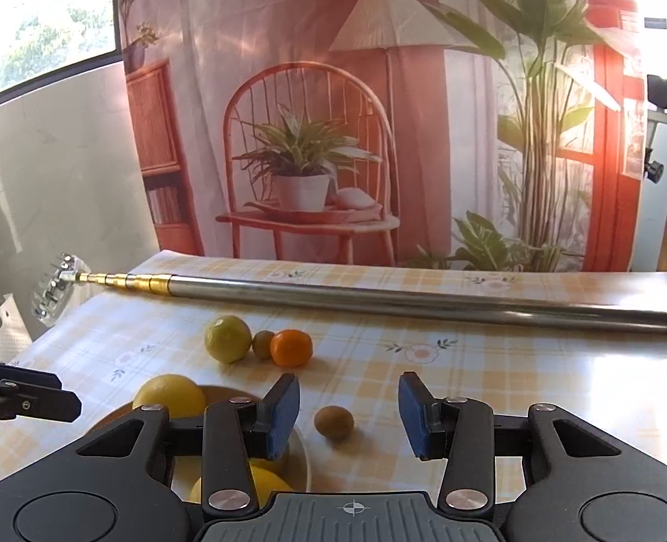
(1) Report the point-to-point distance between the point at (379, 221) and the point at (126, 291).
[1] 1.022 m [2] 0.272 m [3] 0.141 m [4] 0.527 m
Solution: 4
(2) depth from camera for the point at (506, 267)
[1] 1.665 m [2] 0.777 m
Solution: 2
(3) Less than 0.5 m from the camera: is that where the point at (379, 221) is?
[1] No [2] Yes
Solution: 1
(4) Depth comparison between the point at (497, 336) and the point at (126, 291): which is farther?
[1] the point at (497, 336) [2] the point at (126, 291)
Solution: 2
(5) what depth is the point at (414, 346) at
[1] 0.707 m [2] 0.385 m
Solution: 2
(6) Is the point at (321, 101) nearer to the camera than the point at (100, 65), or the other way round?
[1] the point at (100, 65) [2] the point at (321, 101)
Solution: 2
